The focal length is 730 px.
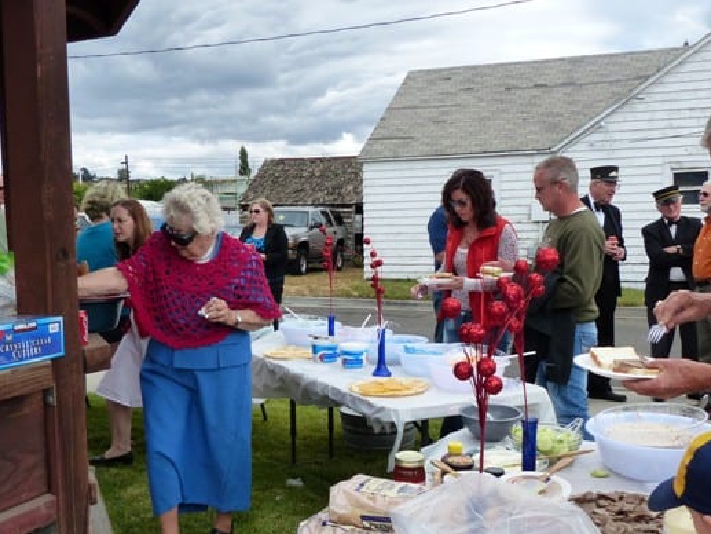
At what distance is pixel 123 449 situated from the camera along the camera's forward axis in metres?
5.31

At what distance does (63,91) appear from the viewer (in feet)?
9.23

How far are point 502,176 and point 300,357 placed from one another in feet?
42.0

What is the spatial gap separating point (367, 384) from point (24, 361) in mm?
1766

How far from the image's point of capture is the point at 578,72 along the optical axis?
764 inches

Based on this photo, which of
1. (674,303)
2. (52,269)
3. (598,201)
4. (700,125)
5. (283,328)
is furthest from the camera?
(700,125)

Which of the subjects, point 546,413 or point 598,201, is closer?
point 546,413

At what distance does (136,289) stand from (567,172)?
97.2 inches

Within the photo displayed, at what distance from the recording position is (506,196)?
16.7m

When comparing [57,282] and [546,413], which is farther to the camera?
[546,413]

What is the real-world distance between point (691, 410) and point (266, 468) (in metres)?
3.28

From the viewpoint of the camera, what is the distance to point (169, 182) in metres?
59.3

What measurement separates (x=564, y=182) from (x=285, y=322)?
225 centimetres

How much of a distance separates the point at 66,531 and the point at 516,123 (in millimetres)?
16057

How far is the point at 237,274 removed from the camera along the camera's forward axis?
3.52 meters

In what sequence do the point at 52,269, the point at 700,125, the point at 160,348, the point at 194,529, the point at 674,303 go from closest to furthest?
the point at 674,303 → the point at 52,269 → the point at 160,348 → the point at 194,529 → the point at 700,125

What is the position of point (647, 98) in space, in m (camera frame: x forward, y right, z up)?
(15.11, 5.83, 3.36)

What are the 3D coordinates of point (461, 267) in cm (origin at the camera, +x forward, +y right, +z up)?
(481, 69, -1)

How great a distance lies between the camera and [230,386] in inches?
137

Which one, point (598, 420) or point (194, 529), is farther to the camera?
point (194, 529)

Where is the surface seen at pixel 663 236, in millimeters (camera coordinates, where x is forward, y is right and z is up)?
(7328, 3016, 296)

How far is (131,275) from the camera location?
3440 millimetres

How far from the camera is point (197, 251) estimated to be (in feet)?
11.4
